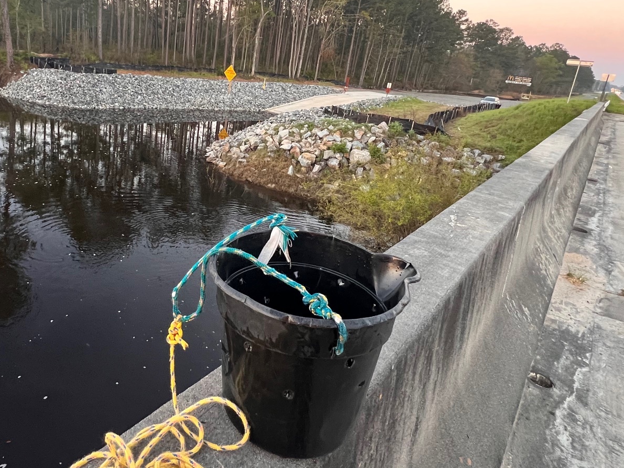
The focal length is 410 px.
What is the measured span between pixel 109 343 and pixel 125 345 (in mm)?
178

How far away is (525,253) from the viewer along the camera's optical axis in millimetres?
3676

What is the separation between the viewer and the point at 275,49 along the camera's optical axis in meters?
35.8

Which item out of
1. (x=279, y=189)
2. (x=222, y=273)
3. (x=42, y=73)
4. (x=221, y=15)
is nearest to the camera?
(x=222, y=273)

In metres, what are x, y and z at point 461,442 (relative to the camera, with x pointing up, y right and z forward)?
(-0.94, 0.65, 2.24)

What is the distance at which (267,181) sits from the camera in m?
10.5

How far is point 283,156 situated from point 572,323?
855 centimetres

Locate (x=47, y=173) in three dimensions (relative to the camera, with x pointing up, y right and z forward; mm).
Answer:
(1403, -6251, 8526)

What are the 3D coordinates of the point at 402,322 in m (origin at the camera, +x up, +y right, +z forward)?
(-0.32, 0.32, 1.74)

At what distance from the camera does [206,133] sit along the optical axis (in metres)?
15.0

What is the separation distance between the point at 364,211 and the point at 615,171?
182 inches

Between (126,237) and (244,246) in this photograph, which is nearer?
(244,246)

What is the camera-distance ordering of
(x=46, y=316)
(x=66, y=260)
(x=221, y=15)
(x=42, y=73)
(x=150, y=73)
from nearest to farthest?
1. (x=46, y=316)
2. (x=66, y=260)
3. (x=42, y=73)
4. (x=150, y=73)
5. (x=221, y=15)

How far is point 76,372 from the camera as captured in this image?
3940 millimetres

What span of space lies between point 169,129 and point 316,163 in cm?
771

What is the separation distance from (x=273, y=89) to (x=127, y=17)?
17743 mm

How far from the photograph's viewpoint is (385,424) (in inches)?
63.4

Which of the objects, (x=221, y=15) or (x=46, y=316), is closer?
(x=46, y=316)

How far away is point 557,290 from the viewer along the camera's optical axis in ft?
12.3

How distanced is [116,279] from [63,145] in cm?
806

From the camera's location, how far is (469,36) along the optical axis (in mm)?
54933

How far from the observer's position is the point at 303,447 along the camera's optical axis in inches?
43.8

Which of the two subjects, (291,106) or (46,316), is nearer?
(46,316)
